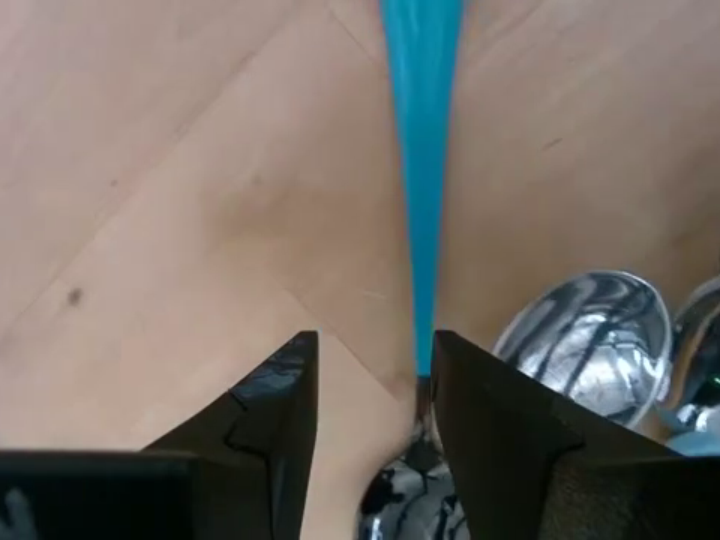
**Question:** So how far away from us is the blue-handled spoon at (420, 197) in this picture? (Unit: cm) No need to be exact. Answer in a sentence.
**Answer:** Along the camera's viewing axis, the blue-handled spoon at (420, 197) is 12 cm out.

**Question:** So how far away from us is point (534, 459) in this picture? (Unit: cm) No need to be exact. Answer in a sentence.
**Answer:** Along the camera's viewing axis, point (534, 459) is 6 cm out.

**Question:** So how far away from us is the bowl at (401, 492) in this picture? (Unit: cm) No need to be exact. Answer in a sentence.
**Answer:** Along the camera's viewing axis, the bowl at (401, 492) is 14 cm out.

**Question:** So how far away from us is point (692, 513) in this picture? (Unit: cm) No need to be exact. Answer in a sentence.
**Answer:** Along the camera's viewing axis, point (692, 513) is 4 cm out.

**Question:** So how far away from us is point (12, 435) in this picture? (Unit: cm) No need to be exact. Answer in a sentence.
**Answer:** Along the camera's viewing axis, point (12, 435) is 15 cm out.

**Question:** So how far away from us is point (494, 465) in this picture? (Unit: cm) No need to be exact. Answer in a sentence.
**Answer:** Along the camera's viewing axis, point (494, 465) is 8 cm out.

